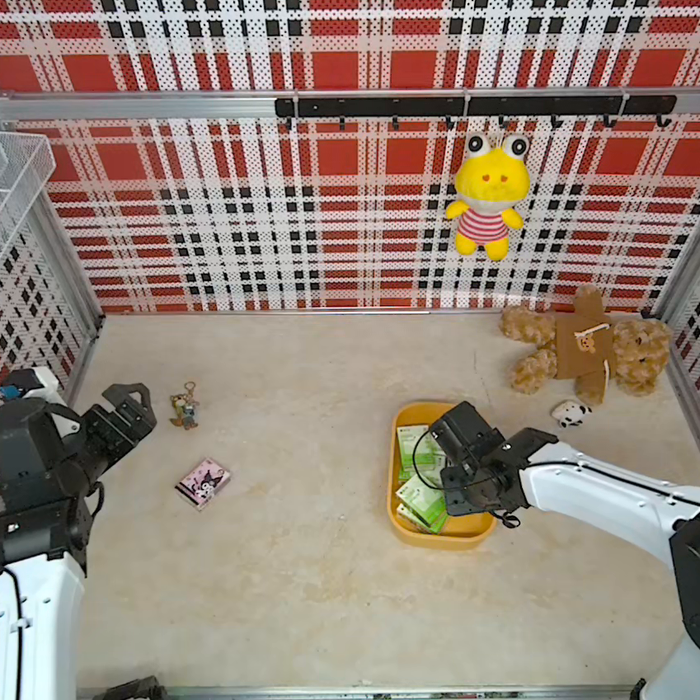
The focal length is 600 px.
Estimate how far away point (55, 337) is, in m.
1.156
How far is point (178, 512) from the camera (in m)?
0.964
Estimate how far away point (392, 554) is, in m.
0.924
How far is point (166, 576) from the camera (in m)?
0.904
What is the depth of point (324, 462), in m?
1.024
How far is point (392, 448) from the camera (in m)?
0.965
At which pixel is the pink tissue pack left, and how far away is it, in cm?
(207, 479), 97.2 cm
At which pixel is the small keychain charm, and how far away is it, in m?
(185, 414), 1.070 m
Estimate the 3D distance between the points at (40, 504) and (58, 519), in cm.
5.4
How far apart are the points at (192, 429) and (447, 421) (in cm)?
51.9
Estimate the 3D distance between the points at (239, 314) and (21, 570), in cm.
84.0
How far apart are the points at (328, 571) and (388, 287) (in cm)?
61.0
